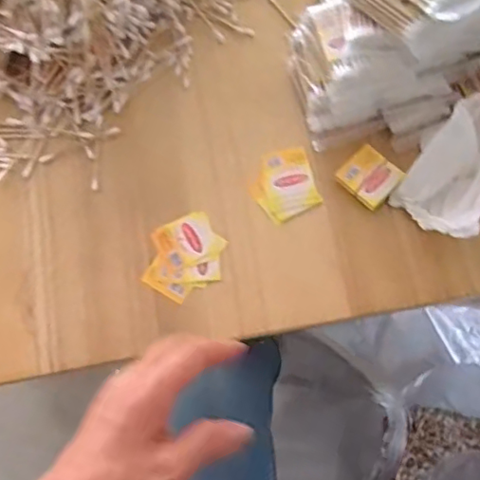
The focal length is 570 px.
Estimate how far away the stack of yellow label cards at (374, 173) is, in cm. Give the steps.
Endpoints: (349, 158), (390, 194)
True size ≈ 4.6 cm
Apparent size = √((390 − 349)² + (194 − 158)²) = 55 px
Depth = focal length × true size ÷ apparent size = 570 × 4.6 ÷ 55 = 47.7 cm
